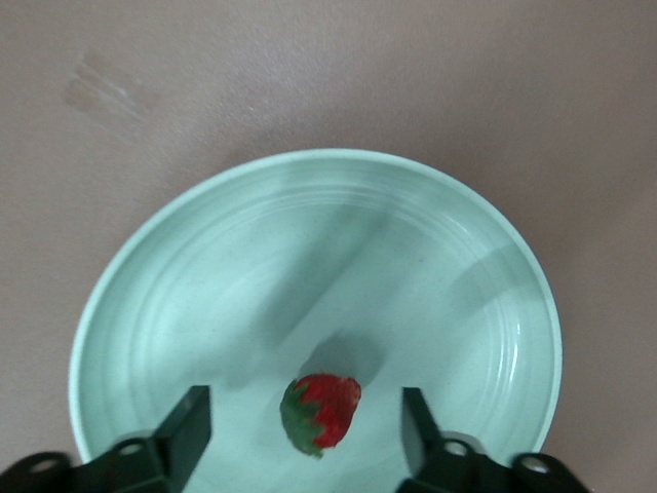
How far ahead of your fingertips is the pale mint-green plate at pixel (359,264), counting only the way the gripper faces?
0.010m.

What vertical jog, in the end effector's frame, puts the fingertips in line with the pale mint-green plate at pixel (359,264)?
0.056m up.

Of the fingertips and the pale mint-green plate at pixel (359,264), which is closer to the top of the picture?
The pale mint-green plate at pixel (359,264).

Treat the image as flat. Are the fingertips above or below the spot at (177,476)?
Above.

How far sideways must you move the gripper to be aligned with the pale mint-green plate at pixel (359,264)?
0.022m to the right.

